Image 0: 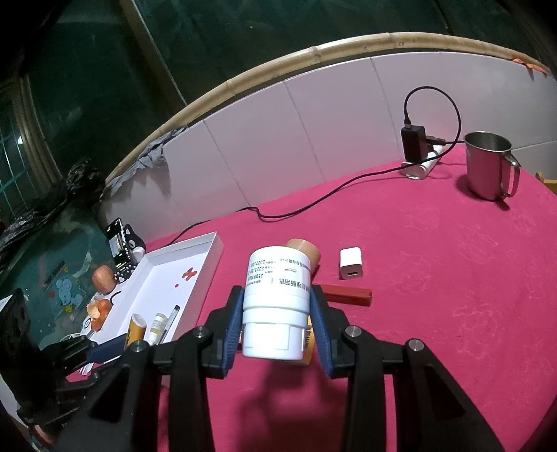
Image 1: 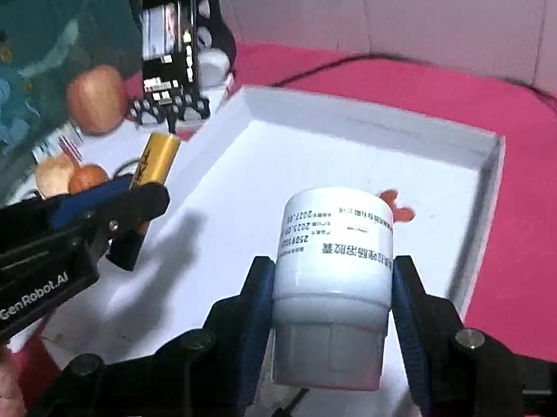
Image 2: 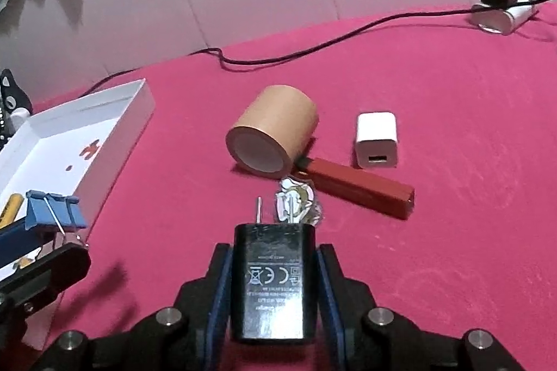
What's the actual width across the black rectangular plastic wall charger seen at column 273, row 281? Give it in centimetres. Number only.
2.8
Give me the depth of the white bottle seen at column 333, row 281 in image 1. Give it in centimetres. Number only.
9.9
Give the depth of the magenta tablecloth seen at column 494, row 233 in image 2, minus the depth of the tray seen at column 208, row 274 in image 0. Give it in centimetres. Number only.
-20.3
